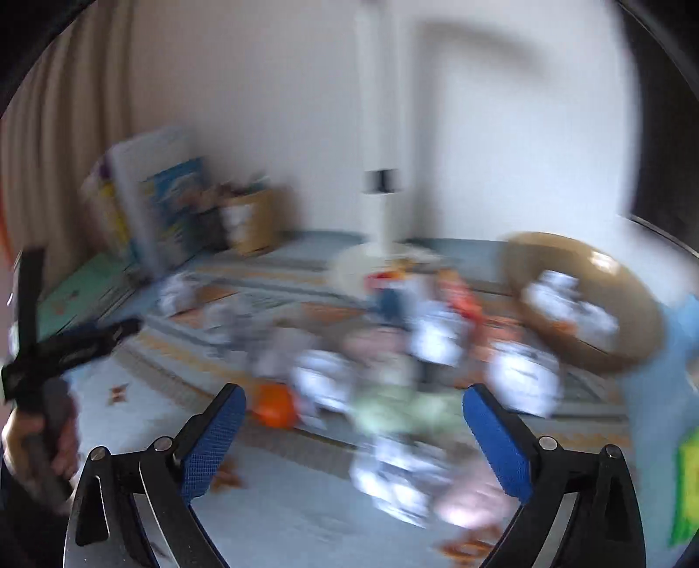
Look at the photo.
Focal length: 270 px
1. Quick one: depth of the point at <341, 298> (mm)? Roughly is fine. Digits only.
356
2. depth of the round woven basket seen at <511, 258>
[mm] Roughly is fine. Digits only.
317
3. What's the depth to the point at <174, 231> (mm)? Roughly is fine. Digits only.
450
